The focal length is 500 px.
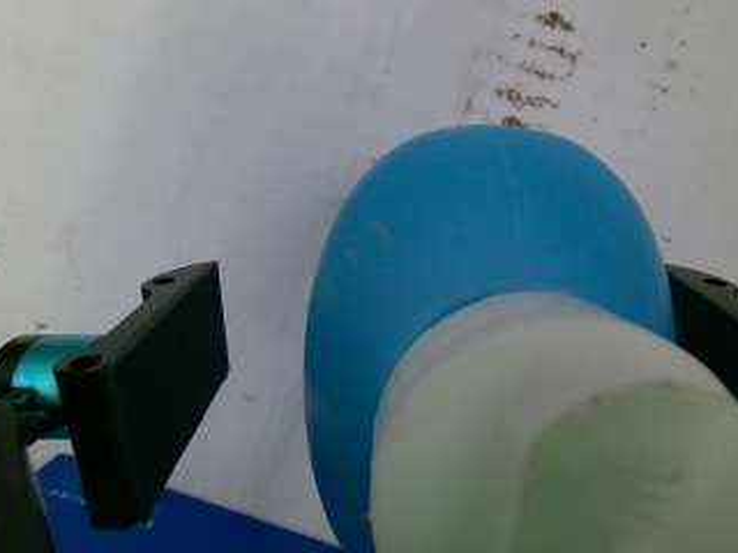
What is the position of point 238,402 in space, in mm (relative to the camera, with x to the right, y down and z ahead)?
(-62, 60, 240)

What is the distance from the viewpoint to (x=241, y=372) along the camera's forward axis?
0.24 meters

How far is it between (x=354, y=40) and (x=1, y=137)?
160 millimetres

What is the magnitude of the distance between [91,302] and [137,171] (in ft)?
0.21

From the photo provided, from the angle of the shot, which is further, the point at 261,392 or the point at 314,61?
the point at 261,392

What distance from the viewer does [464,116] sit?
0.22 meters

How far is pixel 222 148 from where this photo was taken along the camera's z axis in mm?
221

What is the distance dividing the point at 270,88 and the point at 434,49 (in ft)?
0.24

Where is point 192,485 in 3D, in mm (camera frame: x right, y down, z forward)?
(-87, 103, 248)

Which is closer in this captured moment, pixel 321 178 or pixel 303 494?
pixel 321 178

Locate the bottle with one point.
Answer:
(485,252)

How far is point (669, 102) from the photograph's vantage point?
0.695 ft

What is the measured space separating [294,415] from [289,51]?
0.17 meters

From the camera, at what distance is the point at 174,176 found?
224 mm

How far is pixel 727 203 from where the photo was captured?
0.22 meters

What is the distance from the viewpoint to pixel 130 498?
7.8 centimetres

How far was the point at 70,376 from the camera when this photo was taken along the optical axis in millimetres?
72
